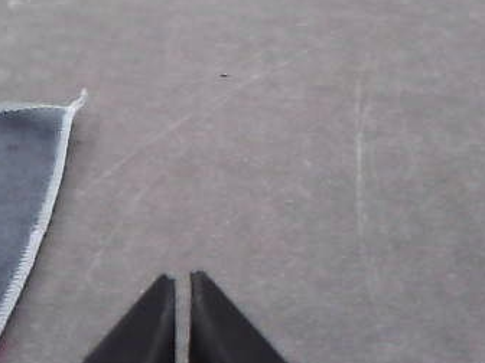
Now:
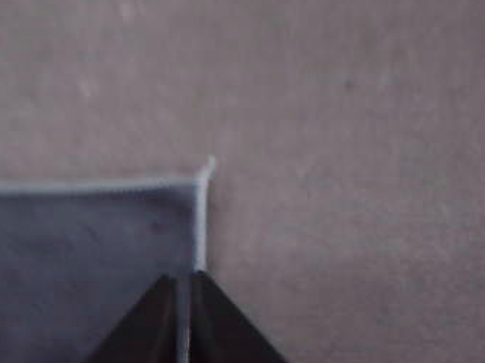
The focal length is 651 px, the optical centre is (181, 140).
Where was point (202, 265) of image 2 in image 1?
[59, 179]
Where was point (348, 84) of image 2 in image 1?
[223, 73]
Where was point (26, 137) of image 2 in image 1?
out of view
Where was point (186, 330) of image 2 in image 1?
on the gripper
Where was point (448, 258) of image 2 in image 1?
[308, 196]
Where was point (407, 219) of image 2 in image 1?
[272, 167]
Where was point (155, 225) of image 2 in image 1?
[10, 148]
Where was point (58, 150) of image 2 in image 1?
out of view
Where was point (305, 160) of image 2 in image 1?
[176, 118]
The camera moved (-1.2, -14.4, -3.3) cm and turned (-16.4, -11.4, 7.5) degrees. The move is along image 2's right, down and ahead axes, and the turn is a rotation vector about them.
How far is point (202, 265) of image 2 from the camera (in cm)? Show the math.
Same point in image 1: (59, 179)
Lens distortion: small
Without the rotation = (59, 179) rotated by (16.4, 11.4, -7.5) degrees = (183, -2)
Disparity in y = -2 − 265 = -267 px
Pixels from centre = -2 − 140 = -142 px
Depth = (focal length × move down − pixels from centre × move ahead) / disparity = (651 × (-14.4) − (-142) × (-3.3)) / (-267) = (-9374.4 − 468.6) / (-267) = -9843 / (-267) = 36.9 cm
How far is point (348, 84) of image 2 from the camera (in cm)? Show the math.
Same point in image 1: (223, 73)
Lens distortion: small
Without the rotation = (223, 73) rotated by (16.4, 11.4, -7.5) degrees = (342, -147)
Disparity in y = -147 − 84 = -231 px
Pixels from centre = -147 − 140 = -287 px
Depth = (focal length × move down − pixels from centre × move ahead) / disparity = (651 × (-14.4) − (-287) × (-3.3)) / (-231) = (-9374.4 − 947.1) / (-231) = -10321.5 / (-231) = 44.7 cm
